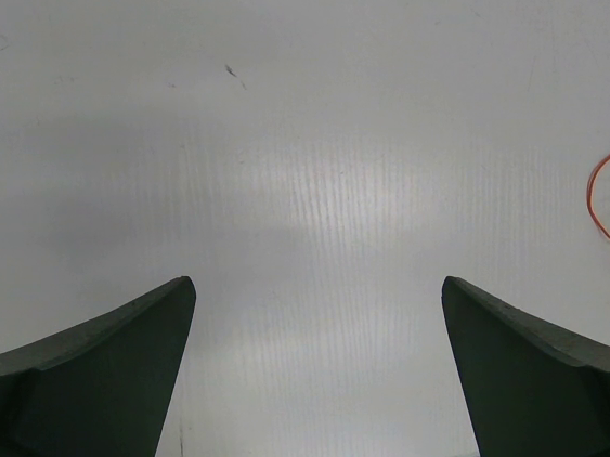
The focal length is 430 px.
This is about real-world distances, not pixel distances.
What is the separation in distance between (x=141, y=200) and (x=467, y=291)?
18.7 centimetres

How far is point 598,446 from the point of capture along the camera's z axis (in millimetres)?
64

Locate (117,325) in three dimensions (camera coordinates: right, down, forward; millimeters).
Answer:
(-44, 23, 100)

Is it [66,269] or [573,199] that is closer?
[66,269]

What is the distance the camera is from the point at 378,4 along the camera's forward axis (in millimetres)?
260

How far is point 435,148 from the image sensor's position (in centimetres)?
27.6

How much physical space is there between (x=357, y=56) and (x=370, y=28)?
0.063 feet

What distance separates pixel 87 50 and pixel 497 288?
11.65 inches

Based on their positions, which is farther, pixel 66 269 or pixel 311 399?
pixel 311 399

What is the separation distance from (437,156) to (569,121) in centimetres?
10.7

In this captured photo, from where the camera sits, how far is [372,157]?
268 mm

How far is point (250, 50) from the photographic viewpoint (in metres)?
0.248

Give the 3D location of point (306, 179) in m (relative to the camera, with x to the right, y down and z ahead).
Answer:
(0.001, -0.030, 0.261)

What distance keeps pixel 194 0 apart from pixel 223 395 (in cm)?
23.2

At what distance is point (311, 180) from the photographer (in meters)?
0.261

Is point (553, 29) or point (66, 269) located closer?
point (66, 269)

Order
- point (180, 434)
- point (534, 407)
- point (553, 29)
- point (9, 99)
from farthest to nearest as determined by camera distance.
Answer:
point (553, 29) > point (180, 434) > point (9, 99) > point (534, 407)

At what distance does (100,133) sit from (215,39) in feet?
0.271

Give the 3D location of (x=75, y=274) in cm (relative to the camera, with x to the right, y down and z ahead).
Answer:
(-12.8, 2.6, 24.0)

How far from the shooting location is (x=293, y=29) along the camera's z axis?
251 mm

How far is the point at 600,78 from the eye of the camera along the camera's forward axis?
0.976ft

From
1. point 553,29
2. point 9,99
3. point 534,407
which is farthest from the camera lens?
point 553,29

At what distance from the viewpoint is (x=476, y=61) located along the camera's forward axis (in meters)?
0.276
